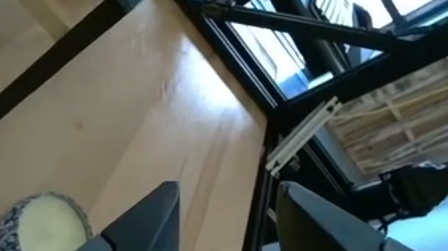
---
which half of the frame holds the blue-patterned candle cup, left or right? Left.
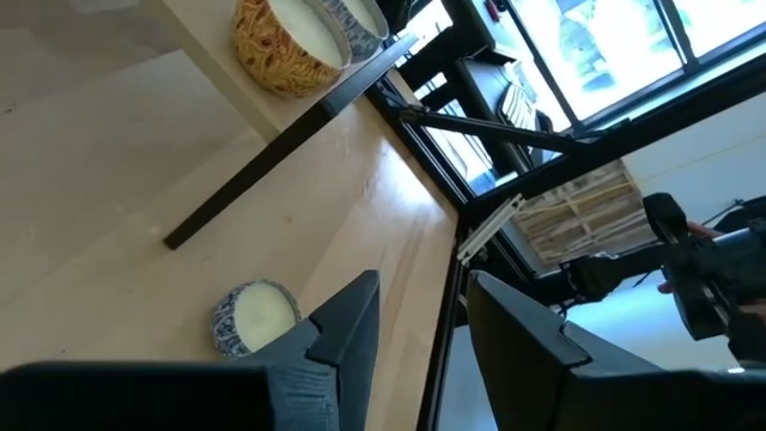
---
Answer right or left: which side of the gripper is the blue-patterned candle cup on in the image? Left.
